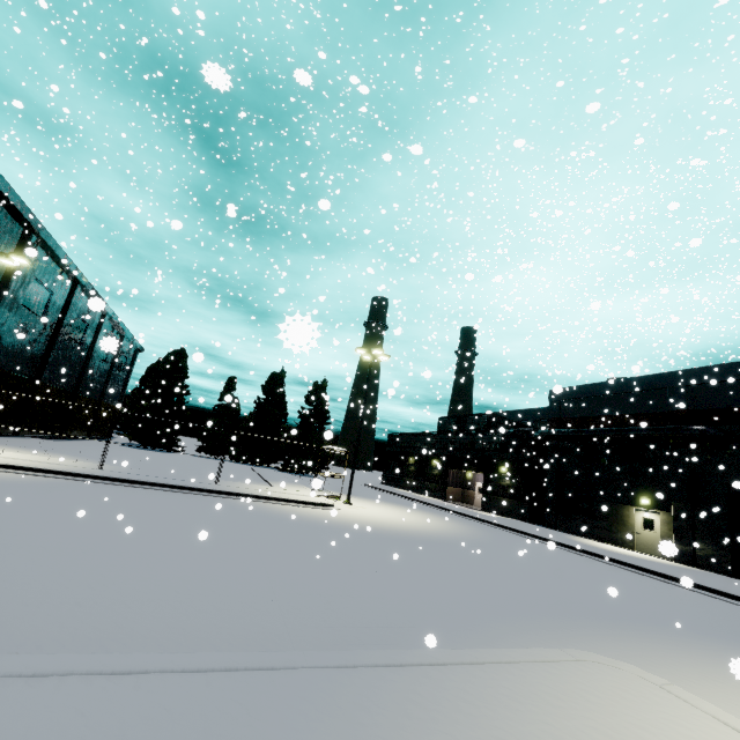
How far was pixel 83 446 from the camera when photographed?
3328 cm

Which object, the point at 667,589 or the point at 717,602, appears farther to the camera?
the point at 667,589

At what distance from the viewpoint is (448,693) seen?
4.25 m

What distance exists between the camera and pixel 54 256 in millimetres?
31109

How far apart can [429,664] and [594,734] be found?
6.05 feet

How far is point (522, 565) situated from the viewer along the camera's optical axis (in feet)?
44.4

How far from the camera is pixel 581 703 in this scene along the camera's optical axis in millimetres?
4504

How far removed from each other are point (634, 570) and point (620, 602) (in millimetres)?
7282

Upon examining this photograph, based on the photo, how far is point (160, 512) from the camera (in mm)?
12398

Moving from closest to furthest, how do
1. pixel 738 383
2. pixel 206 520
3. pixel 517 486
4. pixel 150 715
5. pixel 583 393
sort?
pixel 150 715 → pixel 206 520 → pixel 738 383 → pixel 583 393 → pixel 517 486

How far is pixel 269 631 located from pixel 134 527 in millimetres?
6648

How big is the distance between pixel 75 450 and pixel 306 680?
33.2 m

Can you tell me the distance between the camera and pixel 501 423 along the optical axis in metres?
42.6

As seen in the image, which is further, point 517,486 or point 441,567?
point 517,486

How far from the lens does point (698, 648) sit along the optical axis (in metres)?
7.98

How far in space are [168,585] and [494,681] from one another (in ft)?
18.2

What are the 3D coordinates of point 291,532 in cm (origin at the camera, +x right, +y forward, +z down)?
(-269, 1273, 559)

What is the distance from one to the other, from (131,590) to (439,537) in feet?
44.3

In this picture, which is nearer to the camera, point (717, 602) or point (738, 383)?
point (717, 602)

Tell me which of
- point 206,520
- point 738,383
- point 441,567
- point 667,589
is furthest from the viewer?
point 738,383

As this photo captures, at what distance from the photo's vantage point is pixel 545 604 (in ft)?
30.5

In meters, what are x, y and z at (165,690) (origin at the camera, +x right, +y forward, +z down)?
(-1.94, 3.52, 3.05)

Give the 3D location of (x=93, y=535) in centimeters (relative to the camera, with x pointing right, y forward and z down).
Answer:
(-655, 875, 392)
